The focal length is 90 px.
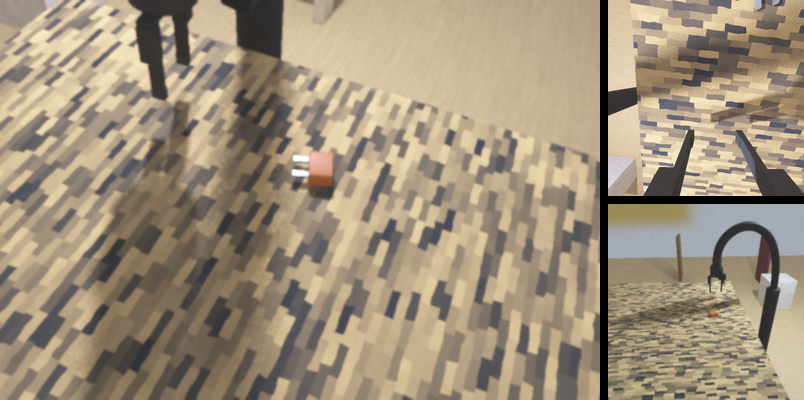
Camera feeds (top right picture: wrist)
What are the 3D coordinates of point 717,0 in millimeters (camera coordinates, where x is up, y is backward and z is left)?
(132, -121, -15)

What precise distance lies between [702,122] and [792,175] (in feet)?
0.742

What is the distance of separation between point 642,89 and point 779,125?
0.823 ft

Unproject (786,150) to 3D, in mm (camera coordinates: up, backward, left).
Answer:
(-104, -176, -160)

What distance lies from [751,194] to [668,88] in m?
0.301

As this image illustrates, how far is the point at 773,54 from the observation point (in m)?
0.135

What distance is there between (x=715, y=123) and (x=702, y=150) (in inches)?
2.49

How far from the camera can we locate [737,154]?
7.14 inches

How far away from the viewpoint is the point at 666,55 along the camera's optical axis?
5.47 inches

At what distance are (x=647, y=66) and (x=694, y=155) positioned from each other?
187 mm

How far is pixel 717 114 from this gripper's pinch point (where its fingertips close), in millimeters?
39

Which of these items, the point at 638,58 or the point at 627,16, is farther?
the point at 627,16

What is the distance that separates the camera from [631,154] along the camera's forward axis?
120.1 cm

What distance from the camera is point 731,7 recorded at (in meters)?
0.122

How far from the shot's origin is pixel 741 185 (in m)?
0.201

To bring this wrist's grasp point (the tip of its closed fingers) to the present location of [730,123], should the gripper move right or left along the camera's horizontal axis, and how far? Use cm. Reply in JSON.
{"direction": "right", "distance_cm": 3.2}

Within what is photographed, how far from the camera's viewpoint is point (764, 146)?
0.175 m

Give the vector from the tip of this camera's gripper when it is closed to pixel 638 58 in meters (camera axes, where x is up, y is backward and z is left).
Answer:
(0.115, -0.010, 0.119)

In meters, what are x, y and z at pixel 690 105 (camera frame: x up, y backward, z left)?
(-0.013, -0.158, 0.027)

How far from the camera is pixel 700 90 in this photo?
0.151 meters

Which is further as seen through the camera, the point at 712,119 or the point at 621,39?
the point at 621,39

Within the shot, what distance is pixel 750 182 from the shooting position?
199mm

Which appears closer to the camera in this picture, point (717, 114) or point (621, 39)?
point (717, 114)

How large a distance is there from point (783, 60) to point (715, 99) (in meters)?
0.120
